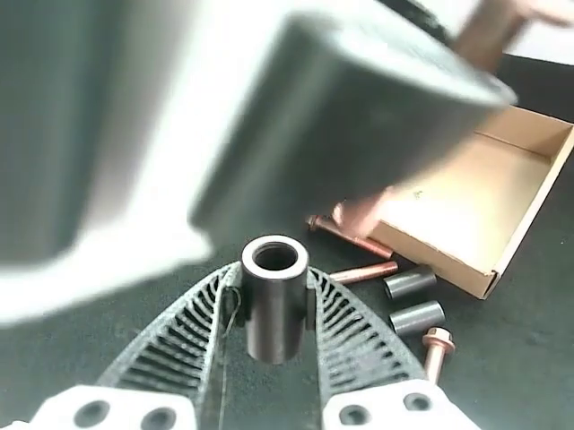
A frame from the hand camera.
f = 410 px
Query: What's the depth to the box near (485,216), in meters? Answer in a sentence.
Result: The box near (485,216) sits 0.339 meters from the camera.
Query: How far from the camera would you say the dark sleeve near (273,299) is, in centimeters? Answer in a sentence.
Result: The camera is separated from the dark sleeve near (273,299) by 11.9 centimeters.
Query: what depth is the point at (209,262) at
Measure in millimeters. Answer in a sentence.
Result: The camera is separated from the point at (209,262) by 372 millimeters.
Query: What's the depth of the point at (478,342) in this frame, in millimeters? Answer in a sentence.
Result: The point at (478,342) appears at a camera distance of 285 millimeters.
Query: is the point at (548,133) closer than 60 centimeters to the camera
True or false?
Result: true
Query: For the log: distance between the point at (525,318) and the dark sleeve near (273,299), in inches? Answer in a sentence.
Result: Measured point to point, the point at (525,318) and the dark sleeve near (273,299) are 9.8 inches apart.
